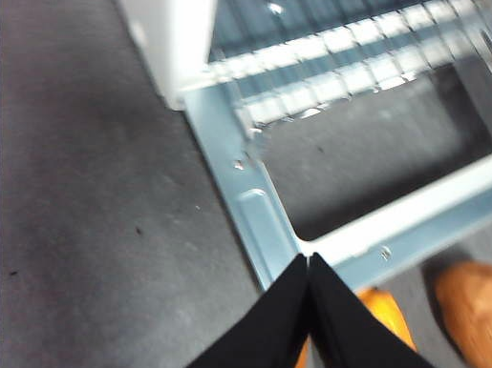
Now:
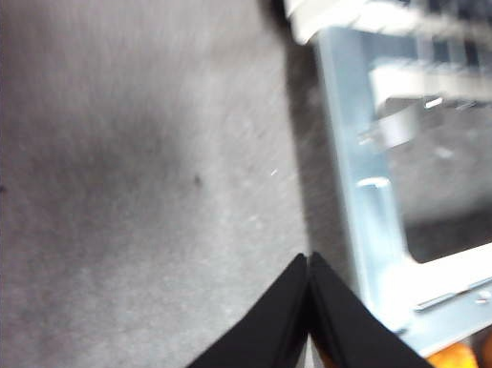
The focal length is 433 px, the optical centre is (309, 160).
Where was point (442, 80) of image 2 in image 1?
[312, 92]
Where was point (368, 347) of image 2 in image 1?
on the gripper
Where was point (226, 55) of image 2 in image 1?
[140, 138]
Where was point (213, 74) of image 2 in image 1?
[133, 155]
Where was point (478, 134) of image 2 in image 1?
[394, 111]
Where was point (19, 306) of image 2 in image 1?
[41, 337]
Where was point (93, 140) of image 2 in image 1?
[61, 227]
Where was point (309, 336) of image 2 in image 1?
on the gripper
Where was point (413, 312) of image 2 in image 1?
hidden
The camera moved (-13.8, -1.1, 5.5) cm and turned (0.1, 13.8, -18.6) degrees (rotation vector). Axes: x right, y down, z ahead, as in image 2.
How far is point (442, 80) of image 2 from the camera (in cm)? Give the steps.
Same point in image 1: (312, 92)
Lens distortion: small
Corrected for the turn = (312, 92) rotated by (-0.1, -13.8, 18.6) degrees = (230, 79)
Shift in x = 230 − 442 = -212 px
Pixels from centre = 230 − 309 = -79 px
Depth = (focal length × move right − pixels from centre × move ahead) / shift = (433 × (-13.8) − (-79) × 5.5) / (-212) = (-5975.4 − (-434.5)) / (-212) = -5540.9 / (-212) = 26.1 cm
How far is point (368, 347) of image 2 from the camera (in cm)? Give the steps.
Same point in image 1: it moves with the camera, so can't triangulate
Depth by eye ≈ 7.4 cm
